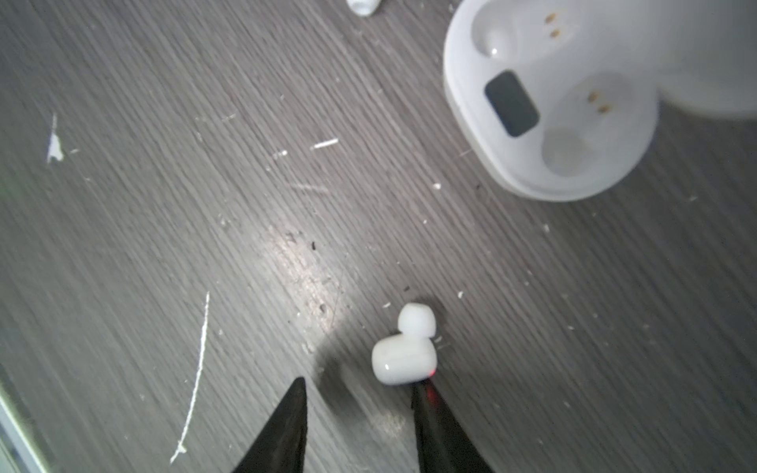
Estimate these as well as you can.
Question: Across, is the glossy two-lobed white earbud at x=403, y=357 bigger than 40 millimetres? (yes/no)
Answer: no

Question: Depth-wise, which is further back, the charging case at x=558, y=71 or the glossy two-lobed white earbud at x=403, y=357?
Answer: The glossy two-lobed white earbud, it's more distant.

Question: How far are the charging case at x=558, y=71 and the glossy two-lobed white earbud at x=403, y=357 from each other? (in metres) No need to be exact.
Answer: Best guess: 0.09 metres.

